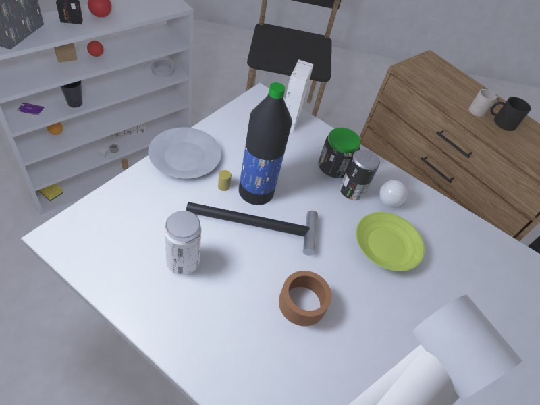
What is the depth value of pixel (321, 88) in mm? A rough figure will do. 2291mm
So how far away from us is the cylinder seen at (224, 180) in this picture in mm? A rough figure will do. 1027mm
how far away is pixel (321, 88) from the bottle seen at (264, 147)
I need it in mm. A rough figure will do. 1499mm
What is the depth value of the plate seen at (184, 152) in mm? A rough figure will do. 1112mm
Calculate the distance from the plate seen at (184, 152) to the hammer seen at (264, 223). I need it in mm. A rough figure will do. 294mm
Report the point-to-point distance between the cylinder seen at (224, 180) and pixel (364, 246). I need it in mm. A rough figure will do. 358mm
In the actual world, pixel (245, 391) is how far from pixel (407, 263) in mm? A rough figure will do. 460mm
